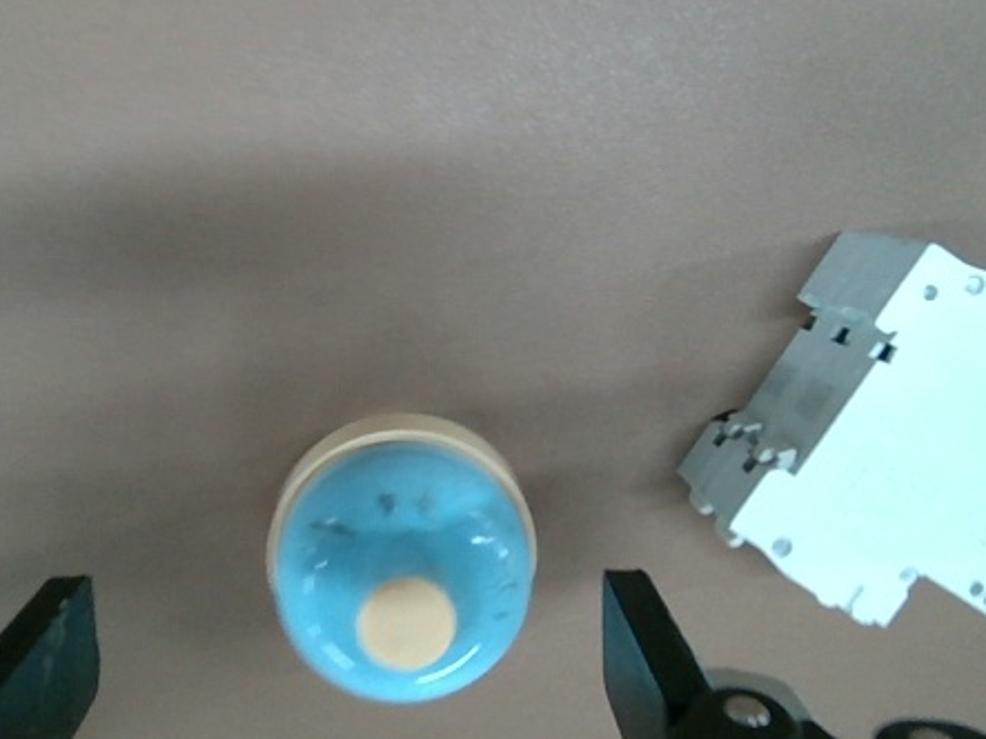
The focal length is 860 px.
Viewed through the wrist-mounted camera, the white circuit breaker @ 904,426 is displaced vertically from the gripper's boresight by 2.7 centimeters up.
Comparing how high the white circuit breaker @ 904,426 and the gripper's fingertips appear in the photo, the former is higher.
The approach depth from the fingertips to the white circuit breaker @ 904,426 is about 1.6 centimeters.
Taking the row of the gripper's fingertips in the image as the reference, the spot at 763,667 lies below it.
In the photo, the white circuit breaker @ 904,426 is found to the right of the gripper.
